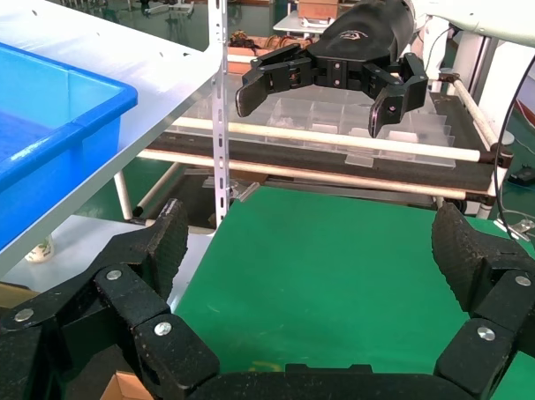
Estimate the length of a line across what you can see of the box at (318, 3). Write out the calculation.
Actual span ≈ 43.3 cm
Edges: (298, 2), (338, 4)
Span in the image = √((338 − 298)² + (4 − 2)²) = 40 px
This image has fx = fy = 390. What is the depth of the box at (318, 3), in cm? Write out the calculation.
Distance = focal length × actual span ÷ span in the image = 390 × 43.3 ÷ 40 = 422.2 cm
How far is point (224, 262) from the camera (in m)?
0.67
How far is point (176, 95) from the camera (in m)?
0.54
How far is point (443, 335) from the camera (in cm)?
56.1
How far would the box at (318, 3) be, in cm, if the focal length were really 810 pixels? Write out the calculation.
Distance = focal length × actual span ÷ span in the image = 810 × 43.3 ÷ 40 = 876.8 cm
